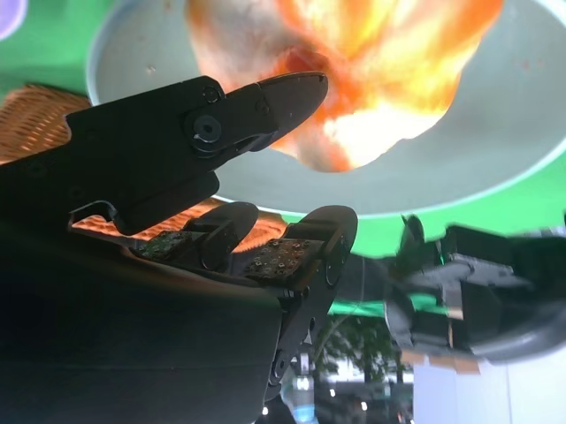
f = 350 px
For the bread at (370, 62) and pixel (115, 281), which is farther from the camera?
The bread at (370, 62).
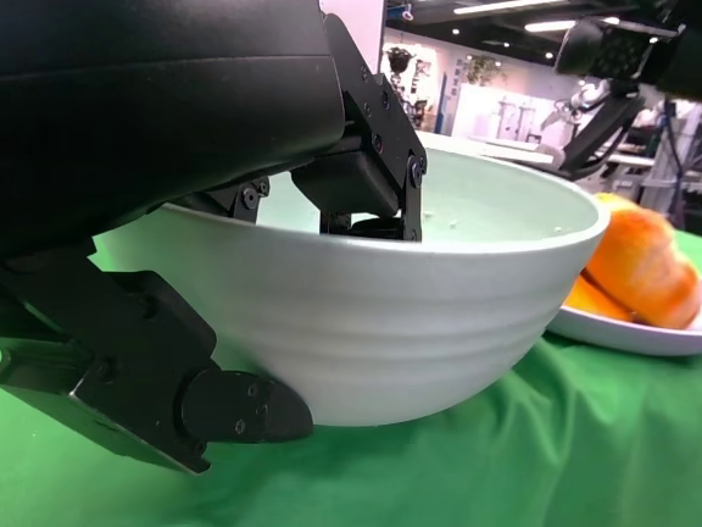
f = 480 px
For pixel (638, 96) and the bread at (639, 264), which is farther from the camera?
Pixel (638, 96).
